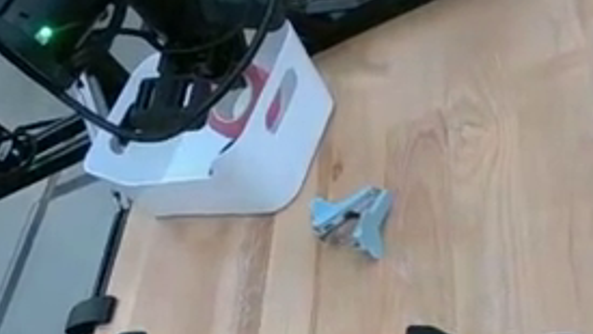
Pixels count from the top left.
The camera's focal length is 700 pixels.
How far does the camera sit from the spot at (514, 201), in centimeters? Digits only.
44.3

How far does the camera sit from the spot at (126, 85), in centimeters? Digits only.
71.4

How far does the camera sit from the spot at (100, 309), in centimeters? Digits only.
60.2

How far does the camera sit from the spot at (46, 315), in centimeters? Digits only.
227.1

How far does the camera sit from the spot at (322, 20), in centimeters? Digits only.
64.6

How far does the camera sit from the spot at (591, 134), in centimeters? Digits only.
44.3

